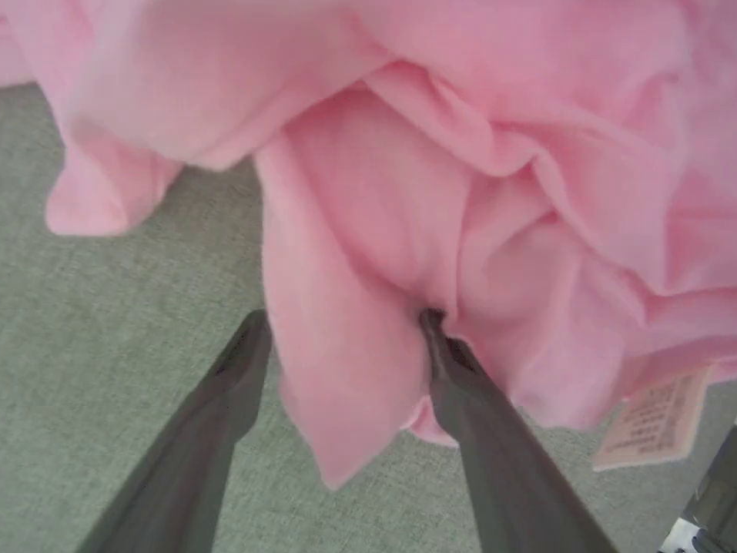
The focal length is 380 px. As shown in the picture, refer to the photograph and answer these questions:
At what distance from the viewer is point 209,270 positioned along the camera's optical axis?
0.382 ft

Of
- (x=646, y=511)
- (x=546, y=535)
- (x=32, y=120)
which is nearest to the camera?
(x=546, y=535)

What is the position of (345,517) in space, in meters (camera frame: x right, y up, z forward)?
(-0.008, -0.080, 0.126)

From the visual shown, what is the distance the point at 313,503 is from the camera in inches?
4.91

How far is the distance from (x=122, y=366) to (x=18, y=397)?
37 mm

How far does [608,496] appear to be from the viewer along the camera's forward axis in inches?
5.53

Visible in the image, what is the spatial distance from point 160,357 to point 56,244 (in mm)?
49

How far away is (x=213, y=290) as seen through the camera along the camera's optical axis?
0.12m

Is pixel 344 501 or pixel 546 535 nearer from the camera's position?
pixel 546 535

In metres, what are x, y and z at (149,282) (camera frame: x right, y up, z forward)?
(-0.068, -0.002, 0.116)

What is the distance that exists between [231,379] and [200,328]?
4.6 centimetres

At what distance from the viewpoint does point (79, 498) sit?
11.8cm

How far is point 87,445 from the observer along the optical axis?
4.62 inches

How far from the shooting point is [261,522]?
123 millimetres

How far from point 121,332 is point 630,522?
0.638 feet

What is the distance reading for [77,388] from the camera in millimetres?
117
